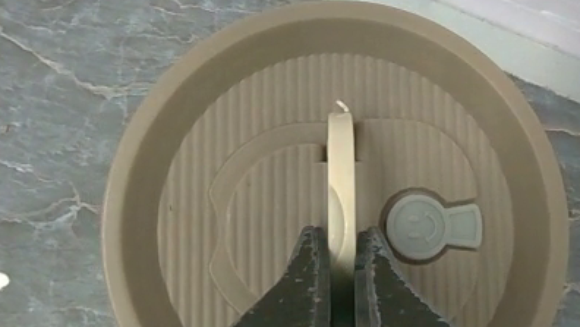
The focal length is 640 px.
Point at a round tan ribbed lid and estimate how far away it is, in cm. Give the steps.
Pixel: (216, 188)
Edge pixels: (111, 174), (562, 178)
Size in pixels = √((562 - 111)² + (178 - 174)²) = 451 px
True size ≈ 11.0 cm
Depth = focal length × true size / size in pixels = 640 × 11.0 / 451 = 15.6 cm
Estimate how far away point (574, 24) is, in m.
0.261
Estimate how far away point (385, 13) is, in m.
0.160
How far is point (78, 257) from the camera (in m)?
0.219
